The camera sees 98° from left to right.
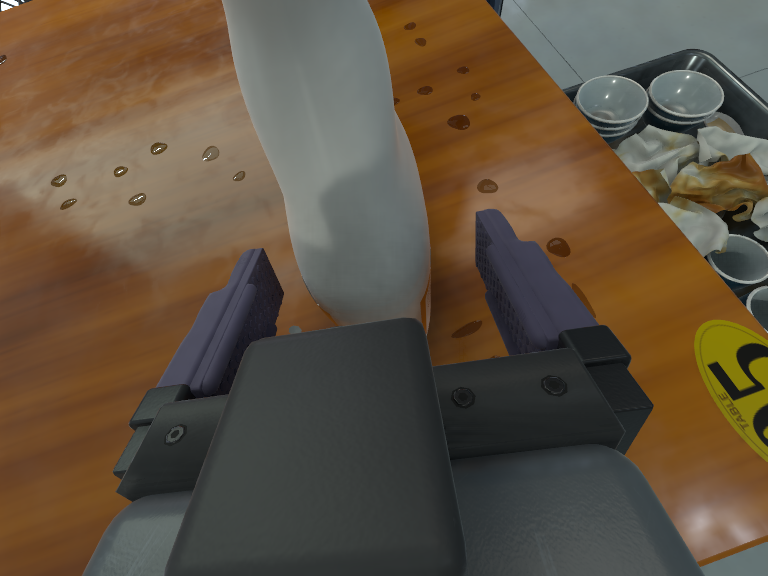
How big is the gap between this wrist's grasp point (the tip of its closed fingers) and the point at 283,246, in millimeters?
130

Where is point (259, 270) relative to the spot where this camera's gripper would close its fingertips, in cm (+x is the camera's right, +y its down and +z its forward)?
(-4.8, 0.8, -1.5)

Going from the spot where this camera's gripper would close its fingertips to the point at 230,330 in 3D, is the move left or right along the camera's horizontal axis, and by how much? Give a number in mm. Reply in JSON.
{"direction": "left", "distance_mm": 46}

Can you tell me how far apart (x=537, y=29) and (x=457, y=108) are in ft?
5.144

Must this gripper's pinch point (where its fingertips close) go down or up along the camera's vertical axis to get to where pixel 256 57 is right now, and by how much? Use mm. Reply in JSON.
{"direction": "up", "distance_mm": 35}

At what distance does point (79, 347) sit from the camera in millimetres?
252

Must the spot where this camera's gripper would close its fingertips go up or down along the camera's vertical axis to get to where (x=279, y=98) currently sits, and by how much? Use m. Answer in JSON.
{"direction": "up", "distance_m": 0.029}

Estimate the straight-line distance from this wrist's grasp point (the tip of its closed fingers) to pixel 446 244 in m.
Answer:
0.103

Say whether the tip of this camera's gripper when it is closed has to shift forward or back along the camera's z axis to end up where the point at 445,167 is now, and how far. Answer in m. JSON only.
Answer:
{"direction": "forward", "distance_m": 0.115}

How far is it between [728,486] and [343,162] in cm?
24.6

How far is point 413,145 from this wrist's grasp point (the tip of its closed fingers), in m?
0.169

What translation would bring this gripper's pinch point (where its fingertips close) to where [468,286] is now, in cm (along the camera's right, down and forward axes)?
(6.3, 1.4, 7.4)

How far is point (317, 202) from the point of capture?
3.70 inches

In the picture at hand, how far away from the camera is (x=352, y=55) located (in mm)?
76

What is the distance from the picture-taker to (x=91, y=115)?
1.171 ft

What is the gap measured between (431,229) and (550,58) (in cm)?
153.1

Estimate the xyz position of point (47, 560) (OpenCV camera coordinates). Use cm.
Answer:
(-20.0, 16.2, 20.0)

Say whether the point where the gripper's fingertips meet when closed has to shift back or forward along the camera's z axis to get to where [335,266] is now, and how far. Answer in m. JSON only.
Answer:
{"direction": "back", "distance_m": 0.049}

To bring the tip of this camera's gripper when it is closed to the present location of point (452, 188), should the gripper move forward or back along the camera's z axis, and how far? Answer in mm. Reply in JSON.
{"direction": "forward", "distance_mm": 106}

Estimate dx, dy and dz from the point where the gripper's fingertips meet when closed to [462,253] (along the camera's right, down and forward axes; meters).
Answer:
(0.062, -0.009, 0.084)
